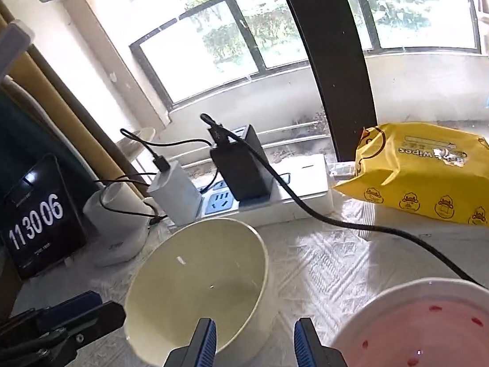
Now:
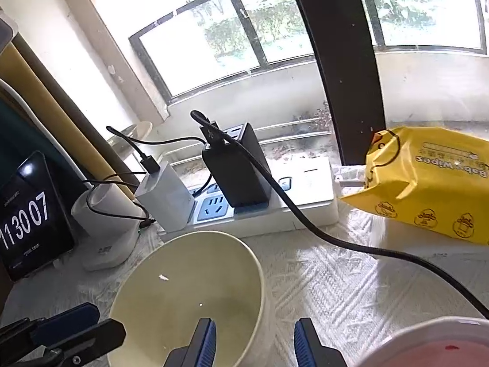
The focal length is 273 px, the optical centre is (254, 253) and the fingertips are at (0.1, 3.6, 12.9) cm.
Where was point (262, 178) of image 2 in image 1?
[265, 172]
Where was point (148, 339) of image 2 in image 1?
[160, 321]
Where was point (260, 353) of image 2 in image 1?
[264, 327]
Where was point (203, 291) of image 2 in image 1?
[210, 276]
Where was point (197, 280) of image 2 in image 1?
[204, 267]
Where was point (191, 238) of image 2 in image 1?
[200, 227]
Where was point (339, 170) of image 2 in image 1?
[334, 166]
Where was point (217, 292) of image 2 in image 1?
[222, 275]
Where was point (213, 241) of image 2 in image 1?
[221, 228]
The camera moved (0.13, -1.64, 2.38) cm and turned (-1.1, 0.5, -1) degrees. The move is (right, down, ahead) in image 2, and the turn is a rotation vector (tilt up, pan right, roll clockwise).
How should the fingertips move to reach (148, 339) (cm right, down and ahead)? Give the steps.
Match in image 1: (160, 321)
Lens distortion: too large to triangulate
Estimated depth ≈ 18.9 cm
Right of the camera ≈ -8.1 cm
Down from the camera ≈ 6.5 cm
Offset = (right, down, depth) − fingertips = (-8.1, 6.5, 18.9) − (0.1, 3.6, 12.9) = (-8.2, 2.9, 6.0) cm
Between the fingers? no
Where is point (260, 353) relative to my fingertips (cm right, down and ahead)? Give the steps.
Match in image 1: (264, 327)
Lens distortion: too large to triangulate
Estimated depth ≈ 13.5 cm
Right of the camera ≈ 0.3 cm
Down from the camera ≈ 5.1 cm
Offset = (right, down, depth) − fingertips = (0.3, 5.1, 13.5) − (0.1, 3.6, 12.9) = (0.2, 1.5, 0.6) cm
Between the fingers? maybe
